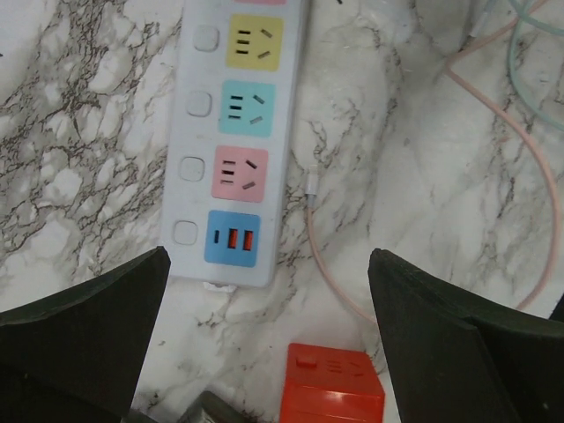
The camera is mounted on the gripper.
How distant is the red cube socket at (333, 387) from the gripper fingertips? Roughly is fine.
~10 centimeters
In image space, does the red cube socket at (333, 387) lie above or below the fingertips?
below
